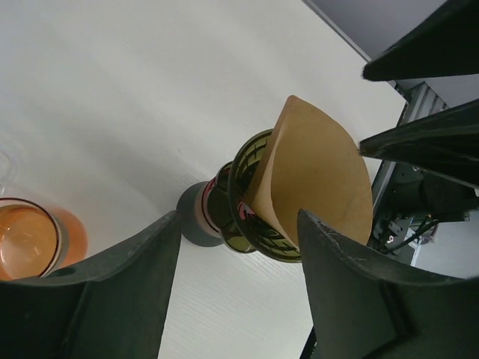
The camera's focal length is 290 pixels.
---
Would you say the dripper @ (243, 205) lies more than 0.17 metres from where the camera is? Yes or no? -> Yes
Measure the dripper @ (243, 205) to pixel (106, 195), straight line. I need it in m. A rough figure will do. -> ~0.23 metres
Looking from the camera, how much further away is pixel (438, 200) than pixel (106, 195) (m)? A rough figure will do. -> Pixel (438, 200) is farther by 0.08 metres.
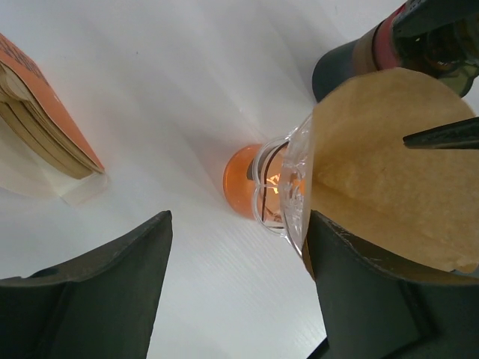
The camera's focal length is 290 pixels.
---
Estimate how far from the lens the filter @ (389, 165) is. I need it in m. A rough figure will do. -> 0.17 metres or so.
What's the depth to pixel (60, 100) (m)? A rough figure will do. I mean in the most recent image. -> Approximately 0.30 metres.
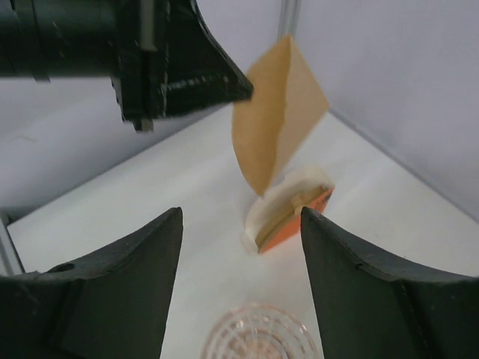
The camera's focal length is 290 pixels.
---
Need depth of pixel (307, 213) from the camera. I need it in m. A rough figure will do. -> Somewhere near 0.14 metres.
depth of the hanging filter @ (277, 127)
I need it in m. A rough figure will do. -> Maybe 0.22 metres.
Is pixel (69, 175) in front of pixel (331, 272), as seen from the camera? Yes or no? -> No
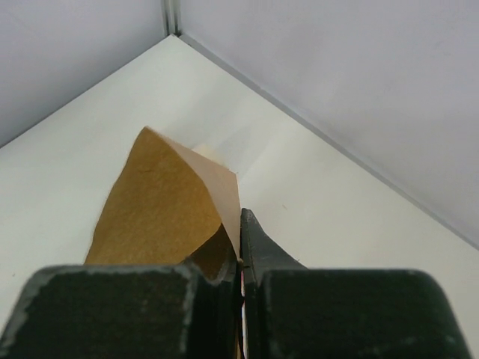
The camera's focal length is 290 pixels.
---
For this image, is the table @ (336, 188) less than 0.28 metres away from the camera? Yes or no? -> No
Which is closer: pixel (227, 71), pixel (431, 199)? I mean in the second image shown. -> I'd say pixel (431, 199).
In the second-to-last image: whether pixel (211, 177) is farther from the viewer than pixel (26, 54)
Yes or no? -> Yes
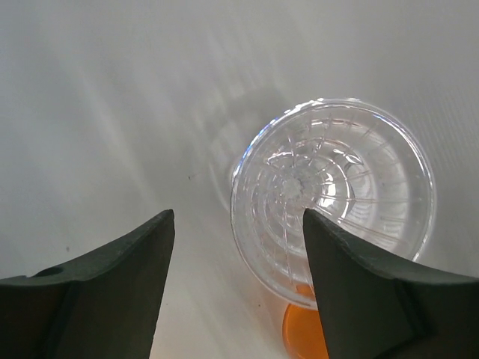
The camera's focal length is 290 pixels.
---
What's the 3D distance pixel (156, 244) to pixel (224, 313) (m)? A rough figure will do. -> Roughly 0.13 metres in a straight line.
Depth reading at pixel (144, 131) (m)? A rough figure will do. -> I'd estimate 0.21 metres.
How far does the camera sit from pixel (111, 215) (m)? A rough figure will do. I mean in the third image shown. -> 0.56 metres, roughly.
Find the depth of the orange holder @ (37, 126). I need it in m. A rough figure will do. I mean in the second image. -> Approximately 0.22 metres.
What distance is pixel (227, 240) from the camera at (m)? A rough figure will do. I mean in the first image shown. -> Somewhere near 0.27 metres.
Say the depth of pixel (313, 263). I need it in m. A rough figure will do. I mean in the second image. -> Maybe 0.13 metres.
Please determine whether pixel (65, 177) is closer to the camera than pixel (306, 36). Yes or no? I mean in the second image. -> Yes
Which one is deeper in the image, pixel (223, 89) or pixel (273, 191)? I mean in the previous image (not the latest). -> Pixel (223, 89) is deeper.
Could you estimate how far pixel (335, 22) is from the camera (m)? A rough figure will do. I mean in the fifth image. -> Maybe 0.21 metres.
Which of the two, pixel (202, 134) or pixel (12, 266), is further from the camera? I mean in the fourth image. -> Pixel (202, 134), it's more distant.
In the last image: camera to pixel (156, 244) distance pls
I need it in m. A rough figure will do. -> The depth is 0.12 metres.
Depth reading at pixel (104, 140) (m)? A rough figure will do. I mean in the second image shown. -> Somewhere near 0.31 metres.
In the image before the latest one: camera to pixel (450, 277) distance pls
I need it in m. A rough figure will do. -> About 0.52 metres from the camera.
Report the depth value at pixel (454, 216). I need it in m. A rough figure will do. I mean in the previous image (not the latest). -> Its depth is about 0.55 metres.
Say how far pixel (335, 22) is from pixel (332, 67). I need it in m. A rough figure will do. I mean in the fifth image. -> Approximately 0.03 metres.
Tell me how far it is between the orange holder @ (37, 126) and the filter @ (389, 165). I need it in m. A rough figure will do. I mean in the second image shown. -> Estimated: 0.25 metres.
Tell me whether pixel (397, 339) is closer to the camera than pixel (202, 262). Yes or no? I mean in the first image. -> Yes
